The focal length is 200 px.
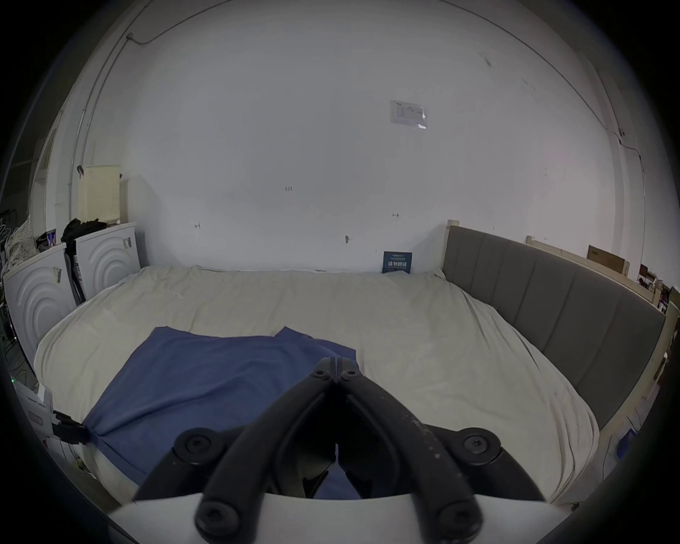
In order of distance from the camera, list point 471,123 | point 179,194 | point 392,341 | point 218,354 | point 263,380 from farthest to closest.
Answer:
1. point 179,194
2. point 471,123
3. point 392,341
4. point 218,354
5. point 263,380

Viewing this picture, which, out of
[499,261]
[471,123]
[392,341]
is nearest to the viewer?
[392,341]

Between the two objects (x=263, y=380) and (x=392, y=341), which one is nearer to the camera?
(x=263, y=380)

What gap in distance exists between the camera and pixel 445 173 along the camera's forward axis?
40.04 inches

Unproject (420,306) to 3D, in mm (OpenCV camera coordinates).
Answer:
(304, 130, 714)

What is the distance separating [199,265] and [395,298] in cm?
126.3

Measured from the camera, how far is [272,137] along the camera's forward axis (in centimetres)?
94.8

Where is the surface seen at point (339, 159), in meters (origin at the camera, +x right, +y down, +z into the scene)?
(-0.007, -0.625, 1.002)

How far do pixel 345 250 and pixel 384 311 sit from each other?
55.5cm

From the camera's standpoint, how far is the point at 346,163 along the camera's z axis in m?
1.011

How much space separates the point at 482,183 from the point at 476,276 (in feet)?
2.449

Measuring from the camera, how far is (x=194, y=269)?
1.019m

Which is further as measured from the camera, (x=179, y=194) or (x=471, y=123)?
(x=179, y=194)

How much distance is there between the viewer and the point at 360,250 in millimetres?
1164

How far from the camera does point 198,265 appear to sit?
1121 mm

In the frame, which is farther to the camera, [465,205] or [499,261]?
[465,205]

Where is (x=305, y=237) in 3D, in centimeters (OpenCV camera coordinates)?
(-20.3, -20.4, 113.3)

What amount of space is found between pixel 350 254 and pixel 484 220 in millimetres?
949

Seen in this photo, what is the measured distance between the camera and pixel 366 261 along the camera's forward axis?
3.886 feet

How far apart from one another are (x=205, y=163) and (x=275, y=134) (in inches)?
19.50

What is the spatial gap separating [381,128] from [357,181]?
1.183 ft

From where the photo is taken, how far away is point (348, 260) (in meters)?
1.181

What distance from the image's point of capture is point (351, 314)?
671 mm
